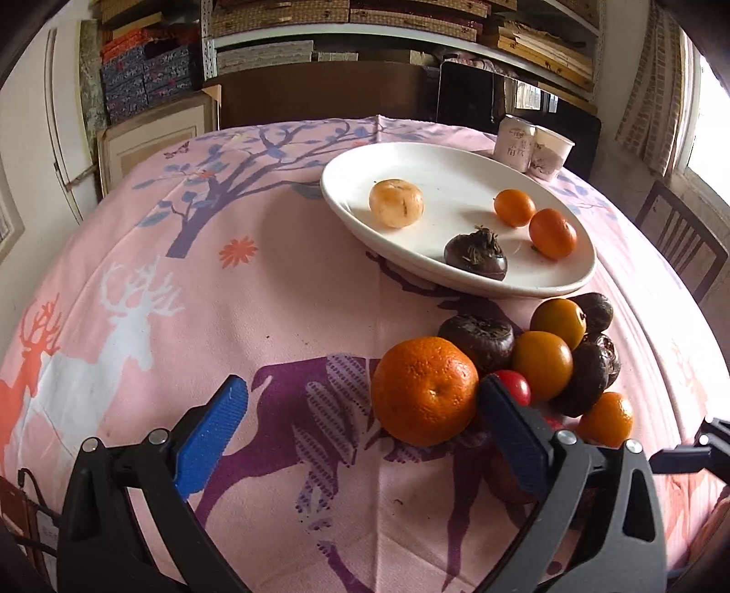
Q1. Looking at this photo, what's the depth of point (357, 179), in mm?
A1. About 258 millimetres.

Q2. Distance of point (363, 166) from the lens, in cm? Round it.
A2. About 27 centimetres.

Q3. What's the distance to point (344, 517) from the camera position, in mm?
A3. About 92 millimetres.

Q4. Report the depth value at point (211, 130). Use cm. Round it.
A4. About 82 centimetres.

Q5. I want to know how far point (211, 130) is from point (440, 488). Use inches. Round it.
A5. About 47 inches.

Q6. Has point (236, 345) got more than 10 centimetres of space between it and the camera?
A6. Yes.

